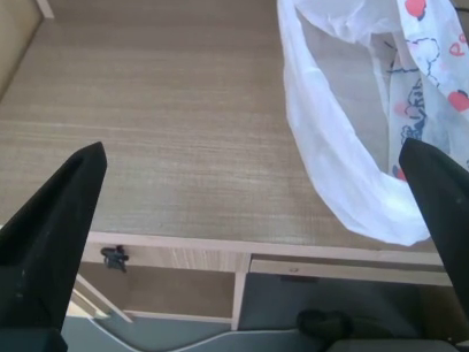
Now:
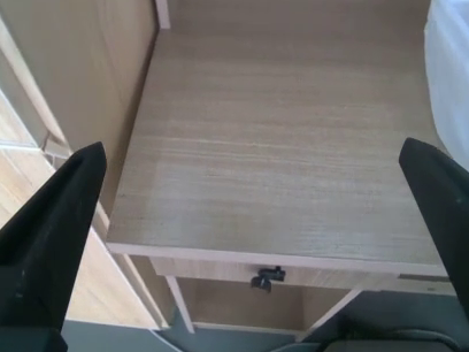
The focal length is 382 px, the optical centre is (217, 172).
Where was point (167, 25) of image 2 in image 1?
[50, 15]
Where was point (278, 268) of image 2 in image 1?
[119, 247]
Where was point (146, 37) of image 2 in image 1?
[26, 26]
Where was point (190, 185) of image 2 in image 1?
[34, 167]
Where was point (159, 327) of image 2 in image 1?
[92, 315]
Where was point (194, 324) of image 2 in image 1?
[127, 313]
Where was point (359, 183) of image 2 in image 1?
[199, 163]
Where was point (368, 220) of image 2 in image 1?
[199, 198]
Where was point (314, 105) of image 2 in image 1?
[176, 89]
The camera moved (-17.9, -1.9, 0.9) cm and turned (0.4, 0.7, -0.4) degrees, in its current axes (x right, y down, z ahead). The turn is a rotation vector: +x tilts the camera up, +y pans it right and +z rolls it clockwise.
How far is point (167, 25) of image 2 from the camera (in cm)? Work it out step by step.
In image 1: (50, 15)
Lens distortion: small
With the camera's turn undone = (50, 15) rotated by (-0.4, -0.7, 0.4) degrees = (46, 16)
Shift in x = 46 - 167 = -121 px
Pixels from centre = 46 - 217 = -171 px
Depth = (focal length · move right - pixels from centre · move ahead) / shift = (382 · (-17.9) - (-171) · 0.9) / (-121) = (-6837.8 - (-153.9)) / (-121) = -6683.9 / (-121) = 55.2 cm
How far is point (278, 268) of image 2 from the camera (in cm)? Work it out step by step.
In image 1: (119, 247)
Lens distortion: small
With the camera's turn undone = (119, 247) rotated by (-0.4, -0.7, 0.4) degrees = (113, 249)
Shift in x = 113 - 278 = -165 px
Pixels from centre = 113 - 217 = -104 px
Depth = (focal length · move right - pixels from centre · move ahead) / shift = (382 · (-17.9) - (-104) · 0.9) / (-165) = (-6837.8 - (-93.6)) / (-165) = -6744.2 / (-165) = 40.9 cm
